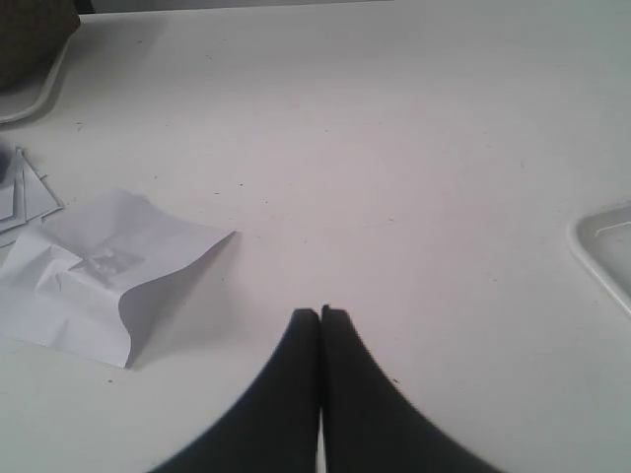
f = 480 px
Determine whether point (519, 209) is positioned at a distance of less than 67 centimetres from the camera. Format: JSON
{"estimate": true}
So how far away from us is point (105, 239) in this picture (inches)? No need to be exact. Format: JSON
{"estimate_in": 13}
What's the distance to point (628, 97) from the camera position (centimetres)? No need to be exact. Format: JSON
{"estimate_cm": 45}
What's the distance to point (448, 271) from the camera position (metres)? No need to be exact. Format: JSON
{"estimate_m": 0.31}
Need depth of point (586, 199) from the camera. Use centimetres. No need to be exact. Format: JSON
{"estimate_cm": 35}
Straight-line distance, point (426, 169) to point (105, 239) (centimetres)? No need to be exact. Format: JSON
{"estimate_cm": 24}
